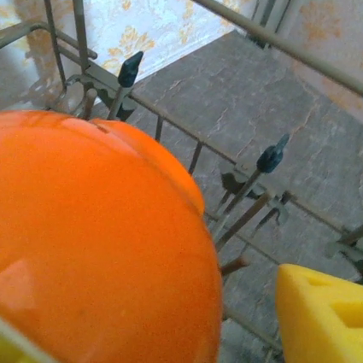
Which direction and how far sideways to align the fingertips with the tines located at (270,159)? -> 3.3 centimeters right
How far past the fingertips, in the pointing direction, is the tines located at (270,159)? -> roughly 6.6 centimeters
Give the up/down error between the gripper's forward axis and the tines located at (270,159), measured in the wrist camera view. -> 0.5 centimeters up
